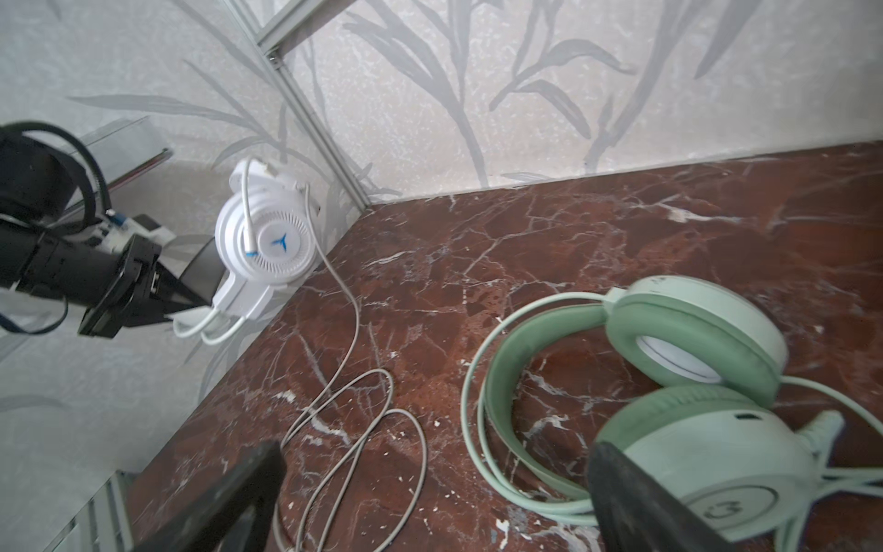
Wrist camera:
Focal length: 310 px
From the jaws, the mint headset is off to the right as seen in the photo.
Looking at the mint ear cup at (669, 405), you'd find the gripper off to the left in this shot.
